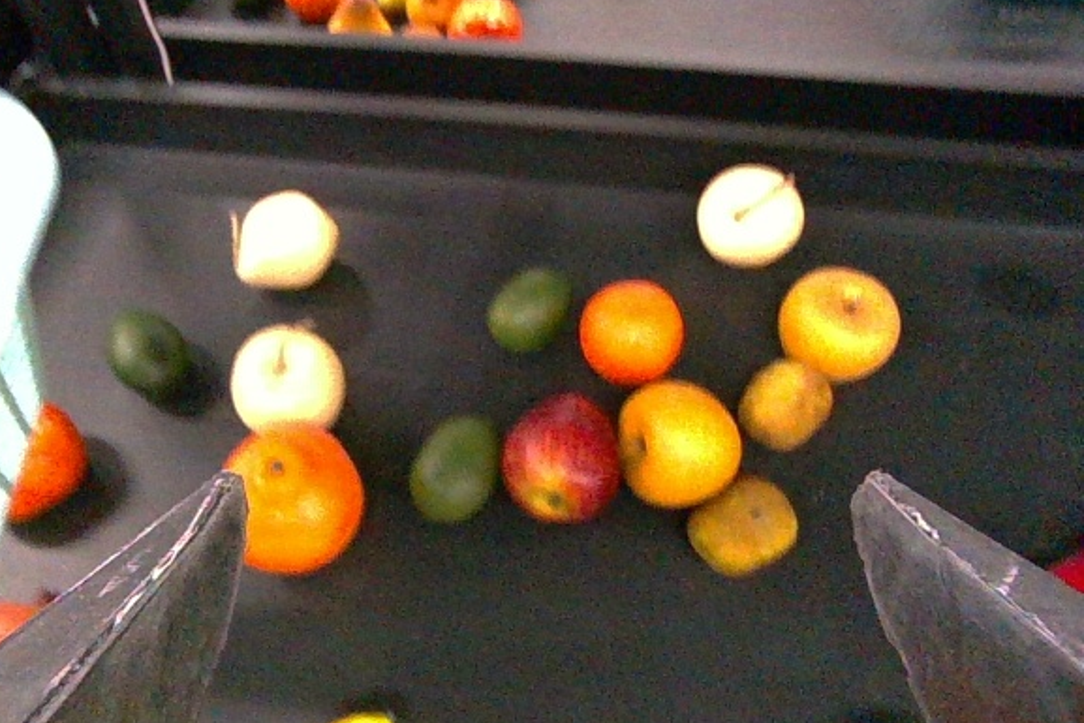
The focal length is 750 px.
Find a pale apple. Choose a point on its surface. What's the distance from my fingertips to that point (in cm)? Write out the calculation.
Where the fingertips would meet: pixel (541, 501), depth ≈ 10.0 cm
Pale apple: pixel (288, 376), depth ≈ 53.7 cm
Forward = object depth − fingertip depth = 53.7 − 10.0 = 43.7 cm
Right of the fingertips ≈ -14.7 cm
Down from the fingertips ≈ 0.8 cm
Straight-line distance = √(forward² + right² + down²) = √(43.7² + (-14.7)² + 0.8²) = 46.1 cm
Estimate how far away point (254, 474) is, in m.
0.463
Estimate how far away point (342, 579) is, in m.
0.515
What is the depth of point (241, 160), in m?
0.777
